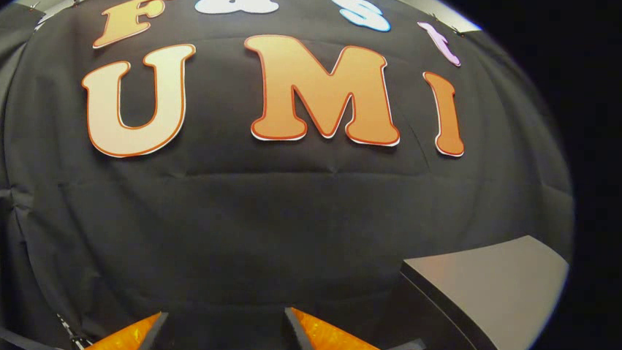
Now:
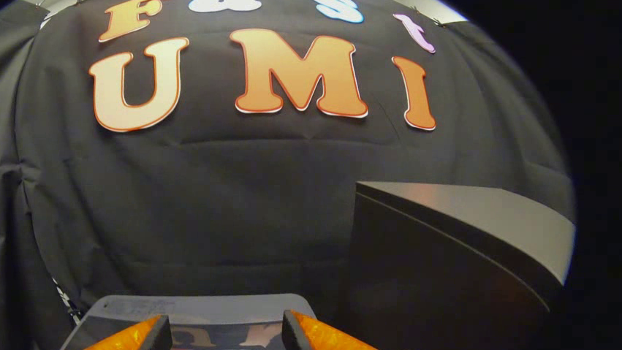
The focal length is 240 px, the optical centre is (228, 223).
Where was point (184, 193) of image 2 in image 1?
[191, 230]
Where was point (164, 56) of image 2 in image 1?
[167, 67]
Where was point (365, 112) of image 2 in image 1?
[396, 139]
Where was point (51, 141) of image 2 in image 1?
[44, 163]
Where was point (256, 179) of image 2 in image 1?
[273, 217]
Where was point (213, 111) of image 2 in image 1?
[224, 137]
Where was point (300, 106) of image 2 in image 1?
[327, 132]
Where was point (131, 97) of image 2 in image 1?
[129, 116]
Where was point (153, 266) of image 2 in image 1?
[158, 301]
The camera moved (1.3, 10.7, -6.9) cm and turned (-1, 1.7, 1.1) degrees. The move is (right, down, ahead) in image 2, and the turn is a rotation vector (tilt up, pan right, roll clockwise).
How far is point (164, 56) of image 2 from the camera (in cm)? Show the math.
Same point in image 1: (167, 67)
Lens distortion: too large to triangulate
Depth ≈ 50.7 cm
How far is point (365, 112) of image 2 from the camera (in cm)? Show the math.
Same point in image 1: (396, 139)
Lens distortion: too large to triangulate
Depth ≈ 53.7 cm
